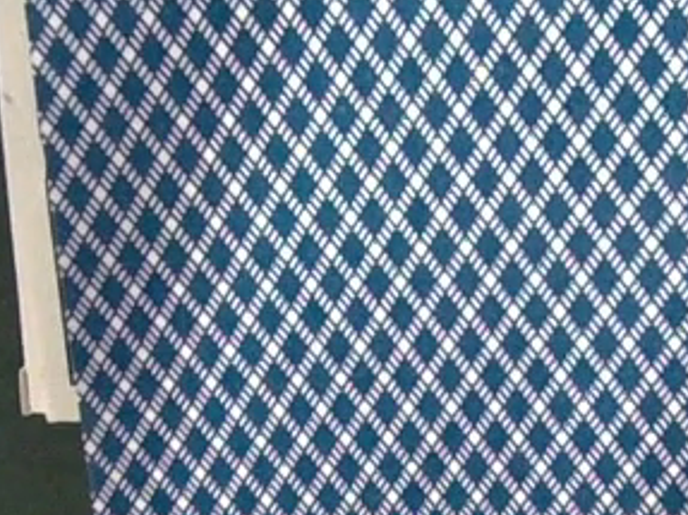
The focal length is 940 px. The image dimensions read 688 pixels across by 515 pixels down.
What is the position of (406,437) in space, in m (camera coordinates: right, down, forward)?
(0.006, 0.018, 0.094)

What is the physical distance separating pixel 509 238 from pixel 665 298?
16 millimetres

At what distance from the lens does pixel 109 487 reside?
101 mm

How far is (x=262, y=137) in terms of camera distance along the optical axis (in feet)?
0.303

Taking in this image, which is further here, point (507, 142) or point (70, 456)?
point (70, 456)

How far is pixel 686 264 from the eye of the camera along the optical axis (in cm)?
8.4

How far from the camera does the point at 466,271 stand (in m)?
0.090

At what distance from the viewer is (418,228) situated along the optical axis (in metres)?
0.091

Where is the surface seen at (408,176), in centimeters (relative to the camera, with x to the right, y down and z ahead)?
(0.6, -0.8, 9.0)

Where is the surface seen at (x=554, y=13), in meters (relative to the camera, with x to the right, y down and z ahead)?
(0.019, -0.022, 0.084)

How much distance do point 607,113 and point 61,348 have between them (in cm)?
7.2

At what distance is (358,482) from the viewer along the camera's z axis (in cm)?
9.6

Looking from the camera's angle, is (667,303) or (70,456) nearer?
(667,303)

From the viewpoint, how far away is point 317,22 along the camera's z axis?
8.9 centimetres

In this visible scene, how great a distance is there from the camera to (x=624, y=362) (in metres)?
0.087

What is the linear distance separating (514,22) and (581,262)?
0.023 metres

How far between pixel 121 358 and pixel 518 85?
1.88 inches

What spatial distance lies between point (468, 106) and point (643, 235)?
2.0 cm

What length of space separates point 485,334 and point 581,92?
2.4cm

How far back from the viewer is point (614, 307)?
0.284 ft

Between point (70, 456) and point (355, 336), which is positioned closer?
point (355, 336)
